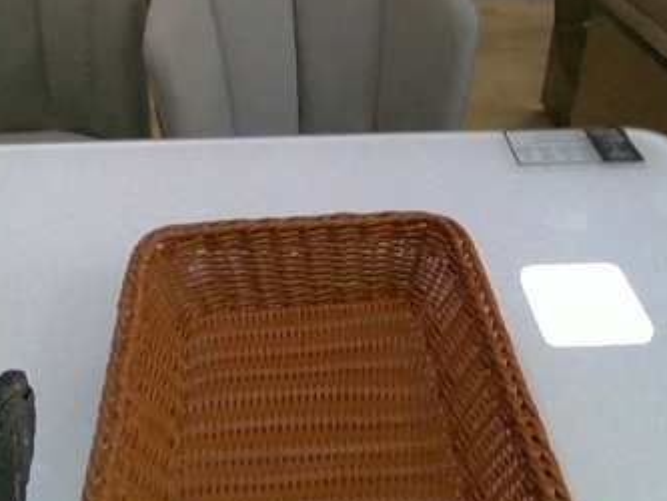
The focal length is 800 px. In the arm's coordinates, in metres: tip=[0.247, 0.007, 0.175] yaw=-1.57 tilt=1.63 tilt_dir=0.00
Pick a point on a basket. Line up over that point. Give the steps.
Basket: at (329, 429)
Spot straight below the gripper: below the image
Error right in the image ≈ 0.001 m
Error up in the image ≈ 0.316 m
Image right, in the arm's axes = (cos(yaw), sin(yaw)) = (cos(-1.57), sin(-1.57)) = (0.001, -1.000)
Image up, in the arm's axes = (-sin(yaw), cos(yaw)) = (1.000, 0.001)
Move = error right × image right + error up × image up = 0.001 × (0.001, -1.000) + 0.316 × (1.000, 0.001) = (0.316, -0.001) m
Goal = tip + move = (0.247, 0.007) + (0.316, -0.001) = (0.563, 0.006) m
Distance to move = √(0.316² + (-0.001)²) = 0.316 m
Lined up to begin with (within 0.02 m)? 0.316 ≥ 0.02, so no
